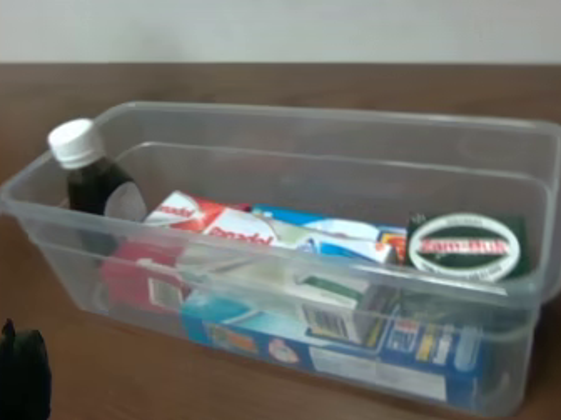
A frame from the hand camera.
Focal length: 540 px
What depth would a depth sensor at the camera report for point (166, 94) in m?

Approx. 0.679 m.

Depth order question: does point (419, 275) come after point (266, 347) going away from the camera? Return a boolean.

False

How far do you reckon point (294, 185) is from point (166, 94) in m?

Approx. 0.352 m.

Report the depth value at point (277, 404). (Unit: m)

Approx. 0.294 m.

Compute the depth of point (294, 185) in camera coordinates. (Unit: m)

Approx. 0.388 m.

